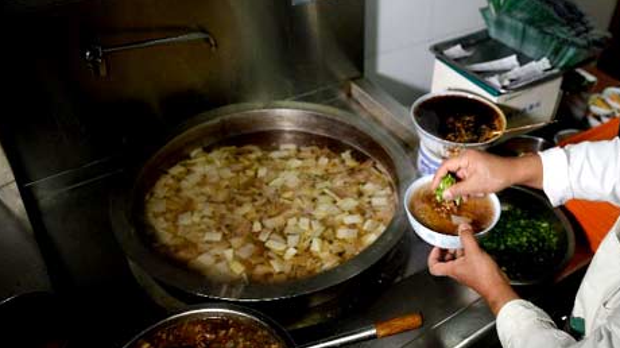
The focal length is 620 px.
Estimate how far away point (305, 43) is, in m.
1.393
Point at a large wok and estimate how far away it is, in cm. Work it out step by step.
Location: (259, 132)
Edges: (116, 232), (405, 151)
Span in pixels = sqrt((405 - 116)^2 + (232 - 151)^2) = 300 px
True span: about 60.3 cm
Distance = focal length * true span / span in pixels = 620 * 60.3 / 300 = 124.6 cm
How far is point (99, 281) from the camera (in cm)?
113.5
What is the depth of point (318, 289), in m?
0.957
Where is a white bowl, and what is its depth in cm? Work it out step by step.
Location: (442, 236)
Edges: (403, 207), (492, 228)
Span in pixels = sqrt((492 - 403)^2 + (228 - 207)^2) = 91 px
True span: about 15.6 cm
Distance = focal length * true span / span in pixels = 620 * 15.6 / 91 = 106.3 cm
